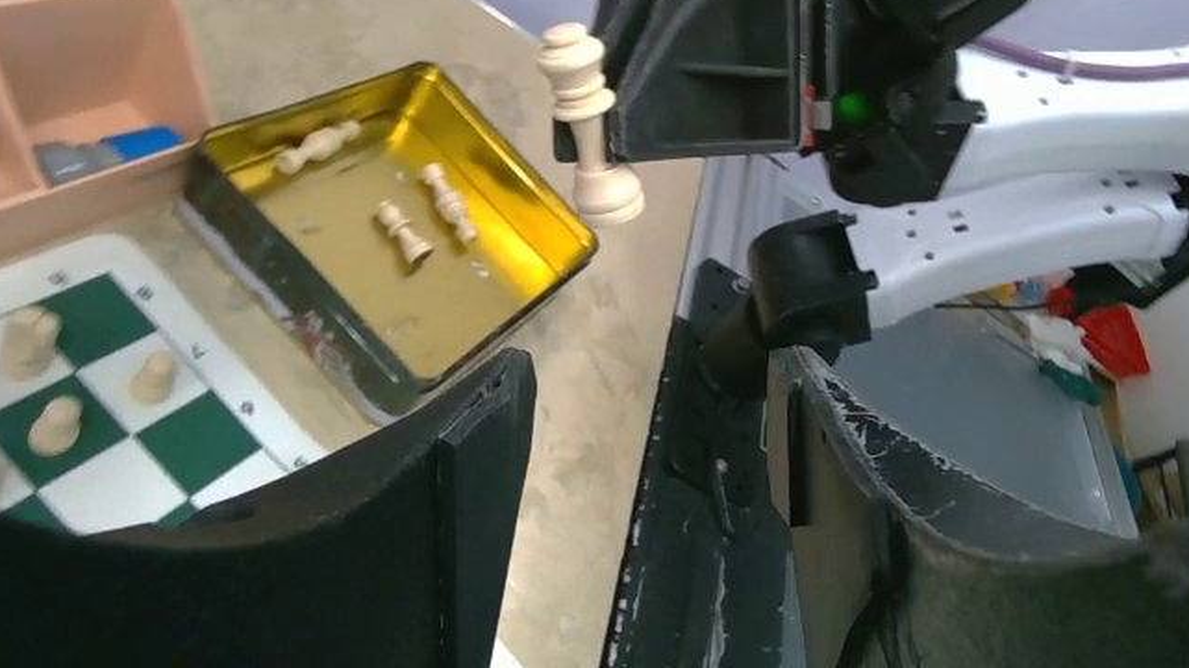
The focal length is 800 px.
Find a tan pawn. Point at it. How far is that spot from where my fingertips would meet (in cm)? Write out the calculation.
Where the fingertips would meet: at (660, 366), depth ≈ 14.8 cm
Tan pawn: at (606, 197), depth ≈ 19.2 cm
Ahead = object depth − fingertip depth = 19.2 − 14.8 = 4.4 cm
Right of the fingertips ≈ -1.5 cm
Down from the fingertips ≈ -3.3 cm
Distance = √(ahead² + right² + down²) = √(4.4² + (-1.5)² + (-3.3)²) = 5.7 cm
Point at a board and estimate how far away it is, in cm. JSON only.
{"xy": [169, 456], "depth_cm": 34.4}
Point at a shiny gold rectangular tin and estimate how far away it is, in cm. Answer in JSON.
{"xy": [421, 306], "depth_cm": 46.5}
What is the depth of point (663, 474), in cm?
50.5
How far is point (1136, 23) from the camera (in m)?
0.675
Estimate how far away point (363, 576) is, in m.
0.071
